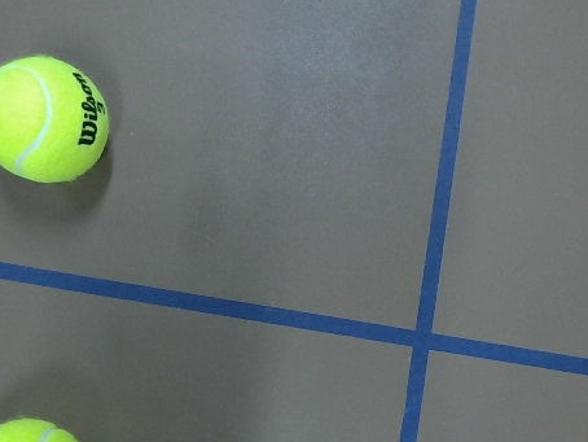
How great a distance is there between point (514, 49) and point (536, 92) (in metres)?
0.032

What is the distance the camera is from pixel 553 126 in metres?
0.383

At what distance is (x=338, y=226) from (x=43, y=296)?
184 millimetres

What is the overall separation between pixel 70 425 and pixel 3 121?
6.94 inches

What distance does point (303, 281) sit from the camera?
36.4 cm

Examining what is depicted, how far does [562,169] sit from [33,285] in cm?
33.6

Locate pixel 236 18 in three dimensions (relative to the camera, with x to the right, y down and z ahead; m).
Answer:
(-0.037, -0.130, 0.392)

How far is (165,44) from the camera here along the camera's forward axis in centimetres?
38.8

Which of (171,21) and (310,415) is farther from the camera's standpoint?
(171,21)

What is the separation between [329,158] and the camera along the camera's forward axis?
1.238 ft

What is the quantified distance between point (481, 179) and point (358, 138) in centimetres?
8.2

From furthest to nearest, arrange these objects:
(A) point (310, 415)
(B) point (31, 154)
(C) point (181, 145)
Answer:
(C) point (181, 145), (A) point (310, 415), (B) point (31, 154)

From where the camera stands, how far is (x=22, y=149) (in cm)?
31.7

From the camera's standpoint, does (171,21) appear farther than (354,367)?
Yes

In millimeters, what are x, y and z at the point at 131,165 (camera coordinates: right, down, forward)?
(-101, -34, 374)

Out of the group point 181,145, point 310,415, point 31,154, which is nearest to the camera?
point 31,154

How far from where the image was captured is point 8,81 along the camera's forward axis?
1.043 ft

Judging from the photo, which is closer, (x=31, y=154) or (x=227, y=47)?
(x=31, y=154)

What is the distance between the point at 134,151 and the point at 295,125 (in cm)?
10.2

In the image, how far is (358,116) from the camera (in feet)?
1.255

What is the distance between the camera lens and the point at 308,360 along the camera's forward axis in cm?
35.6

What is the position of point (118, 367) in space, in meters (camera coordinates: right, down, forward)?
(-0.105, 0.087, 0.353)

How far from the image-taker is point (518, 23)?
0.395 m
